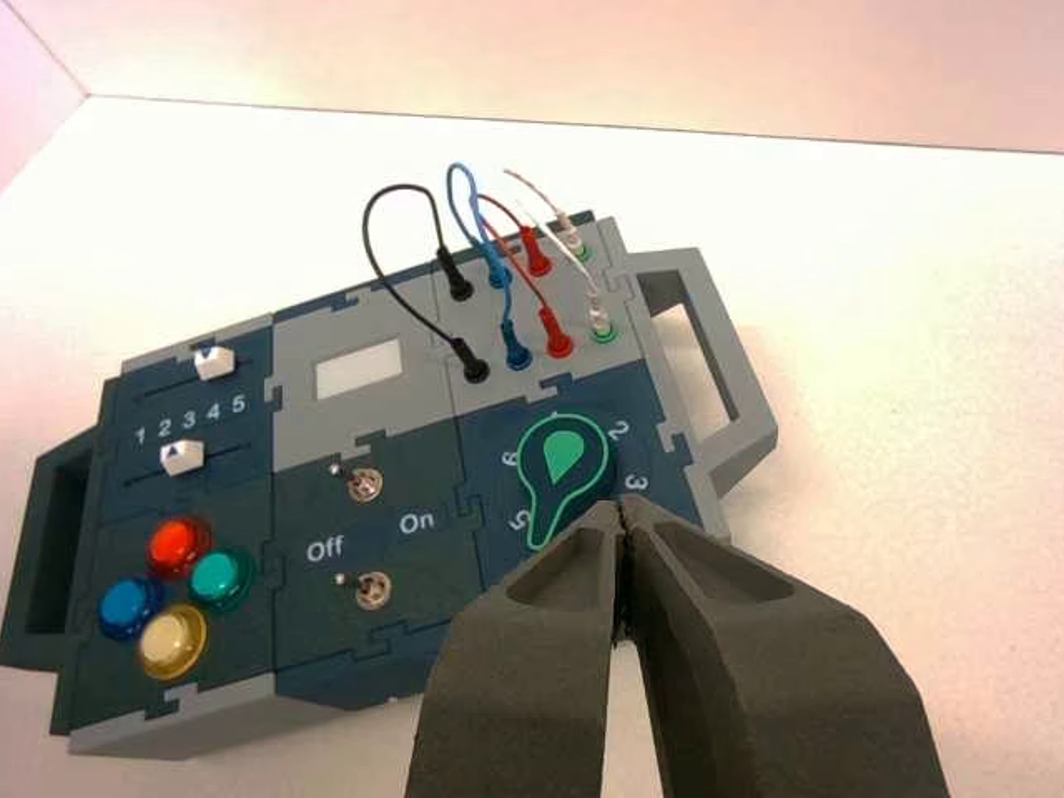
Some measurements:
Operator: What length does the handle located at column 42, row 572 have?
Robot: 122 millimeters
